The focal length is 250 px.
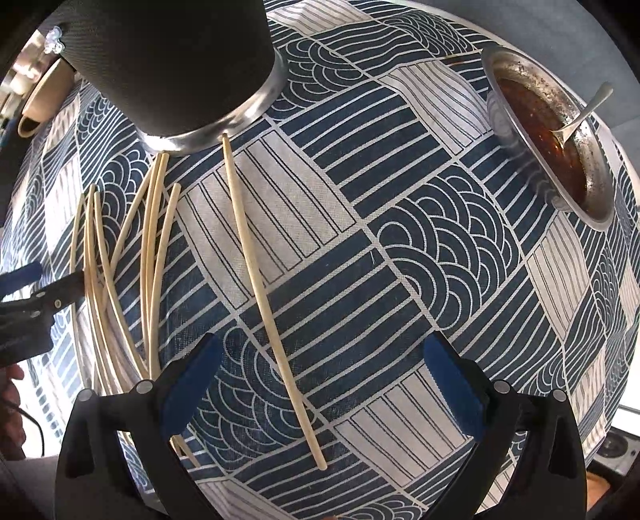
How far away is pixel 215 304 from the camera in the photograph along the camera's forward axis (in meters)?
0.115

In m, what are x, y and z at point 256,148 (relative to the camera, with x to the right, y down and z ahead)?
(-0.035, -0.065, 0.122)

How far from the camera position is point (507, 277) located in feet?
0.370

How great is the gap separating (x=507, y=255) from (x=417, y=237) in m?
0.062

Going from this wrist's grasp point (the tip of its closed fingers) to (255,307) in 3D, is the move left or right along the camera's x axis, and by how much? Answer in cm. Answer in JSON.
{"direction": "left", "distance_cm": 3.2}

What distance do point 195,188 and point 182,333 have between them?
8.0 cm

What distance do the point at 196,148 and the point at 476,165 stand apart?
0.556ft

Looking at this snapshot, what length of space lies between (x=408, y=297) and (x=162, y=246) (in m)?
0.131

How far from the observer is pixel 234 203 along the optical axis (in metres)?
0.117

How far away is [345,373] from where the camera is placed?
11.1cm

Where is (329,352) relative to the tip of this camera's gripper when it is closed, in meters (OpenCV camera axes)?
(0.003, 0.005, -0.017)

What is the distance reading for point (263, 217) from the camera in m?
0.118

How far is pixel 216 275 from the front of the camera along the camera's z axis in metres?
0.116

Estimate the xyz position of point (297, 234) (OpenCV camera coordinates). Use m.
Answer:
(-0.011, -0.015, 0.117)

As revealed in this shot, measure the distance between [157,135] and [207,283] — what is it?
9.9cm

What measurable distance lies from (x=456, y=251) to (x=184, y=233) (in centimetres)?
14.6

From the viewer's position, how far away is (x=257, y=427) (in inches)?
4.31

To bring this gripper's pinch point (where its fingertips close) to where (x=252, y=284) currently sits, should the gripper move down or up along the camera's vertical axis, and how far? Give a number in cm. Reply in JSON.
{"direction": "up", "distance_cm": 2.8}

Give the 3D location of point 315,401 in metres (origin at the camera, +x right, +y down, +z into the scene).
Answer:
(-0.002, 0.068, 0.110)

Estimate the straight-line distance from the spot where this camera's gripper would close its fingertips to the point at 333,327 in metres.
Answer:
0.019

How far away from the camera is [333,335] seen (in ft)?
0.369

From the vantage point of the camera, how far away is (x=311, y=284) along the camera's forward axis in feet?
0.377
